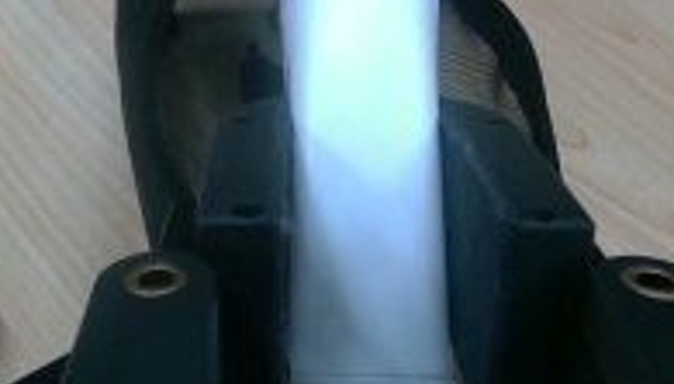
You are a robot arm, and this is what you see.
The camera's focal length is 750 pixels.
How far does the camera sit from the surface at [136, 136]?

15.6cm

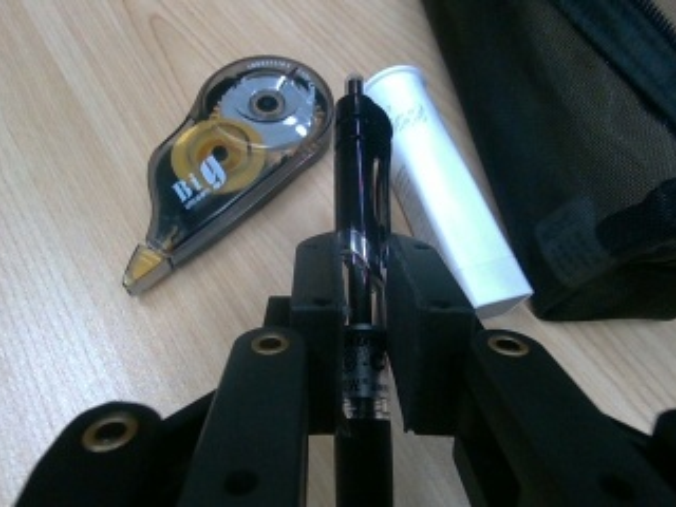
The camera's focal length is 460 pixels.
How far does the camera sit from the surface at [351, 123]?

11.7cm

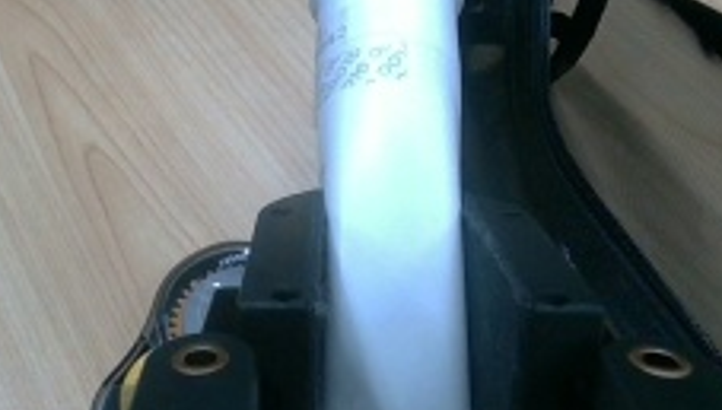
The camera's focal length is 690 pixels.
How far does the camera sit from the surface at [558, 138]?

16.6cm

